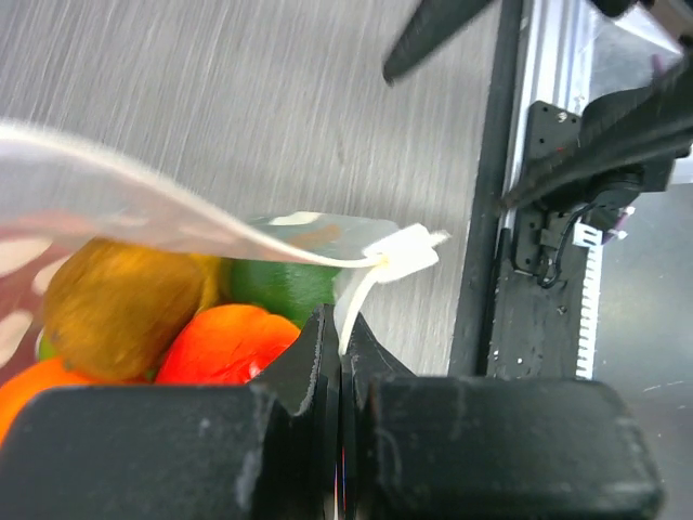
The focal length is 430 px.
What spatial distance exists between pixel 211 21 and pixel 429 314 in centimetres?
34.6

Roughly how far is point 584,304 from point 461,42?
1.053ft

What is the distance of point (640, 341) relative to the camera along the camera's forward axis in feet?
1.57

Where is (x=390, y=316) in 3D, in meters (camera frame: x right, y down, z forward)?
(0.040, 0.051, 0.401)

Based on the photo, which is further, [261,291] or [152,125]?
[152,125]

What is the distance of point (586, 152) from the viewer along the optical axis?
127 mm

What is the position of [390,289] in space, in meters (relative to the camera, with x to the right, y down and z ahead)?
(0.041, 0.026, 0.404)

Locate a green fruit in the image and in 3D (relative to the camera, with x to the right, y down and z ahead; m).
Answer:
(284, 284), at (-0.032, 0.011, 0.213)

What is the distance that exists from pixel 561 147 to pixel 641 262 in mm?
168

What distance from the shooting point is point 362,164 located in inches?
16.36

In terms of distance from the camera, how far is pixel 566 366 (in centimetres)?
44.3

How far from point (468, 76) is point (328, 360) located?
0.46 m

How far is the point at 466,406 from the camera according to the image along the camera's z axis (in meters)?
0.03

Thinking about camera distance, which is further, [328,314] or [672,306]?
[672,306]

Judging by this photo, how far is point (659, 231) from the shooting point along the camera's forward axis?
0.51 m

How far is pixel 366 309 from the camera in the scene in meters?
0.39

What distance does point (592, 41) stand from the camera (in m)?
0.53
